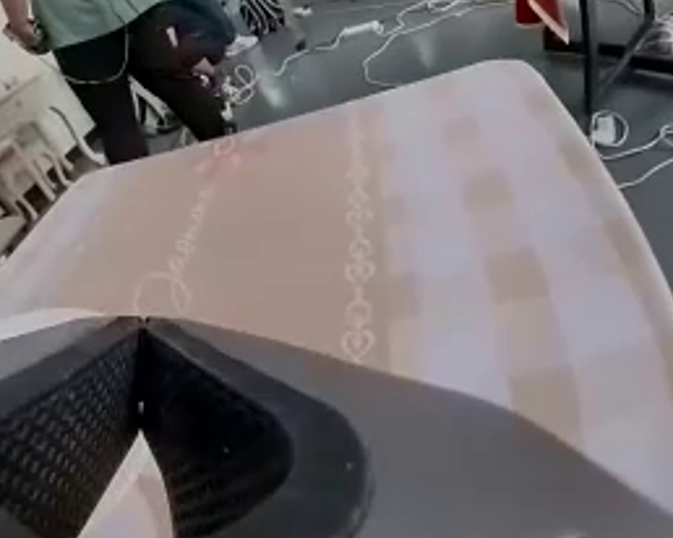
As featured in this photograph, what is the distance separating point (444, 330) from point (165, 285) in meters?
0.207

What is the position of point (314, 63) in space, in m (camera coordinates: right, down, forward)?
(-0.057, -1.143, 2.129)

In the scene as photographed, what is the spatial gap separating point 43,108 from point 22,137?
11.53 inches

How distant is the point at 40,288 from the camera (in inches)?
13.80

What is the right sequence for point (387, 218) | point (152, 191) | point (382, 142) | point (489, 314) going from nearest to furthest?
point (489, 314) < point (387, 218) < point (382, 142) < point (152, 191)

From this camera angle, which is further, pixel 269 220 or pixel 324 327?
pixel 269 220

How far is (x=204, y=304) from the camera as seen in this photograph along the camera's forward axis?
0.291 meters

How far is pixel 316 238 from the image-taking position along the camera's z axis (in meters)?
0.305

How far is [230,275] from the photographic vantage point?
0.995 feet

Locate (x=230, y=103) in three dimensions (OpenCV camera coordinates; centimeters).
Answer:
(-55.9, -93.6, 210.2)

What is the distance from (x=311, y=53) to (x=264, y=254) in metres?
2.314

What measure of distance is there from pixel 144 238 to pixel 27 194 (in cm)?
228.7

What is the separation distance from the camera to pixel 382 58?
6.192 ft

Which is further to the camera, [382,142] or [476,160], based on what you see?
[382,142]

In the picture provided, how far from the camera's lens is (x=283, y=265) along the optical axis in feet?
0.978

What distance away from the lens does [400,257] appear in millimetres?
274

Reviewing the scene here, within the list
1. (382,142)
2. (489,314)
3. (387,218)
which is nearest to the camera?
(489,314)

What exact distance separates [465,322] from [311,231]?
12.9cm

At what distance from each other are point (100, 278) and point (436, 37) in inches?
78.65

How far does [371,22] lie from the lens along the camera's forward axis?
2246mm

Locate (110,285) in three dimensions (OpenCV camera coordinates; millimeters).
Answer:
(-197, 27, 329)

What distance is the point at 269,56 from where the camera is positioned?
8.186 ft

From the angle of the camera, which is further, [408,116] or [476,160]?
[408,116]
